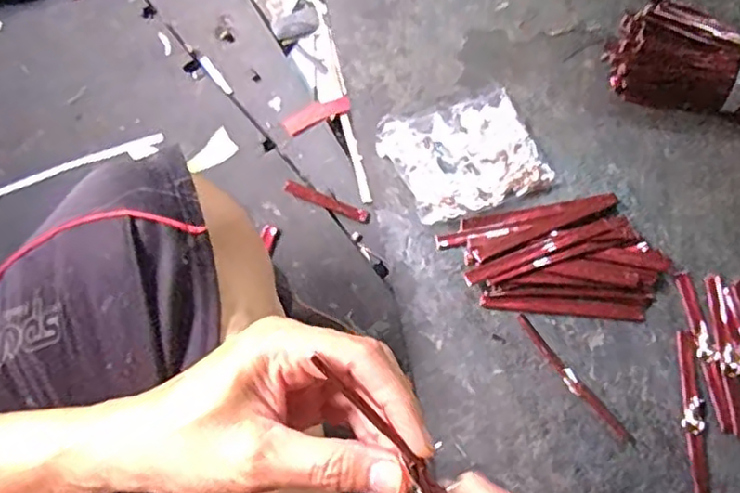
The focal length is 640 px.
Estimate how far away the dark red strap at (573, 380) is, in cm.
56.3
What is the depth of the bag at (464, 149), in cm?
62.3
